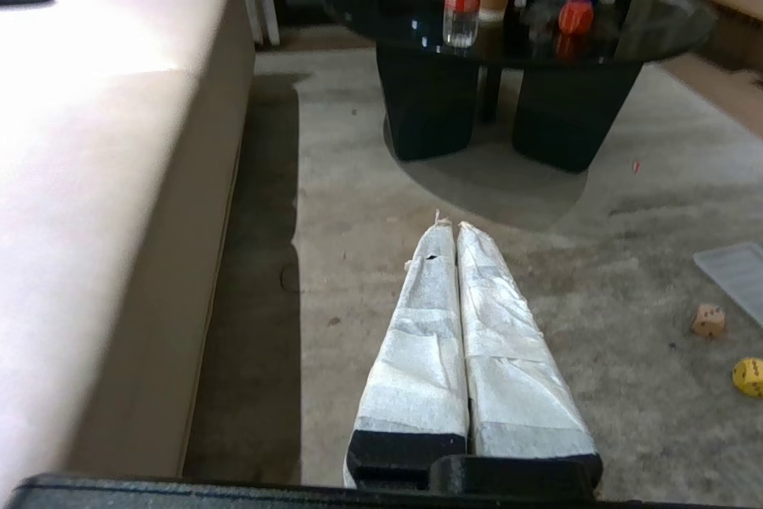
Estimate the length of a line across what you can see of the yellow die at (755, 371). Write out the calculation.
Actual span ≈ 6.8 cm
Endpoints: (751, 395), (758, 358)
Span in the image = sqrt((758 - 751)^2 + (395 - 358)^2) = 38 px
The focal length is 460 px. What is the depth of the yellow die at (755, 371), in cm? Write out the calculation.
Depth = focal length * actual span / span in the image = 460 * 6.8 / 38 = 82.3 cm
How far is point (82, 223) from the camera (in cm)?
48.7
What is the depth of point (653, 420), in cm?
80.1
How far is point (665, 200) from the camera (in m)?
1.264
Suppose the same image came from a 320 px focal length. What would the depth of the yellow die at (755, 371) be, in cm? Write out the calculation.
Depth = focal length * actual span / span in the image = 320 * 6.8 / 38 = 57.3 cm
